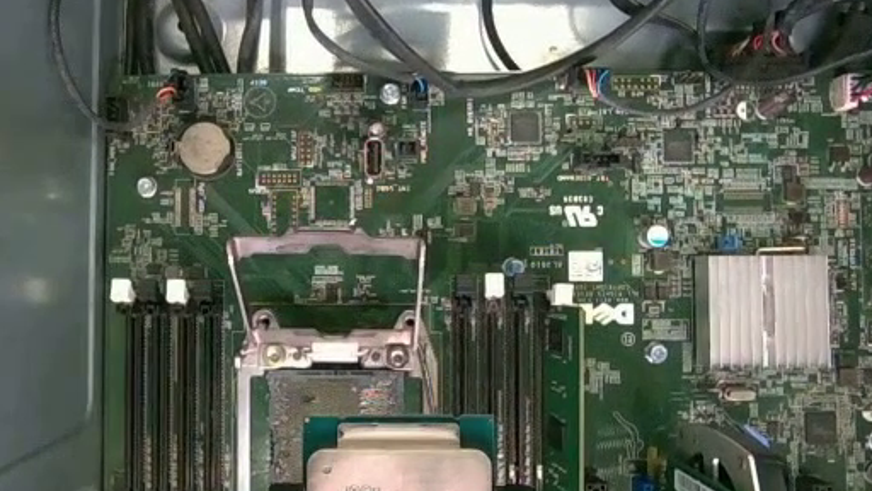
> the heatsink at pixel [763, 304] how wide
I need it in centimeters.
Approximately 4.6 centimeters.
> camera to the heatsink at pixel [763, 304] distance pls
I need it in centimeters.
Approximately 24.3 centimeters.
